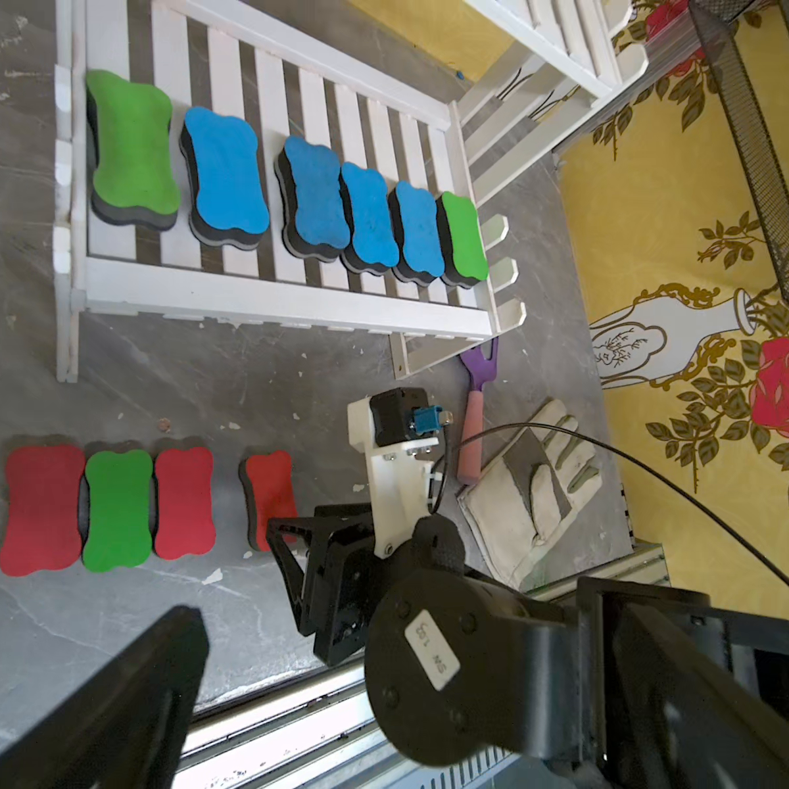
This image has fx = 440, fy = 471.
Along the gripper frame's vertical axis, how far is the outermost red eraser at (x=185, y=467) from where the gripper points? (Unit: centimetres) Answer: down by 10.7 cm
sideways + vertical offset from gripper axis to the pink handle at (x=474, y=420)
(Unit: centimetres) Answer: right by 8.1 cm, then down by 17.9 cm
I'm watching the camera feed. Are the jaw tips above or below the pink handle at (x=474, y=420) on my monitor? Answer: below
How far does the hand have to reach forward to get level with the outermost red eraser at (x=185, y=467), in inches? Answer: approx. 7.7 in
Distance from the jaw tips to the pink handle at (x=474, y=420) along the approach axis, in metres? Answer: approx. 0.374 m
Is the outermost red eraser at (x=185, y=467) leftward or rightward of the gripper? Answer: left
